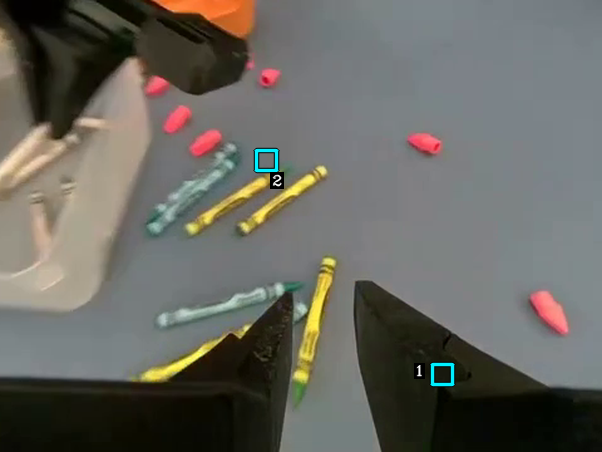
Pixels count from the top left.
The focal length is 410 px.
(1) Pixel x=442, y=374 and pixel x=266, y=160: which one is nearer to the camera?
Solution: Pixel x=442, y=374.
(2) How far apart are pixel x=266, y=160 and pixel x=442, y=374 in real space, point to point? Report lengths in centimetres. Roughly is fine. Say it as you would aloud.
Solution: Twenty-six centimetres.
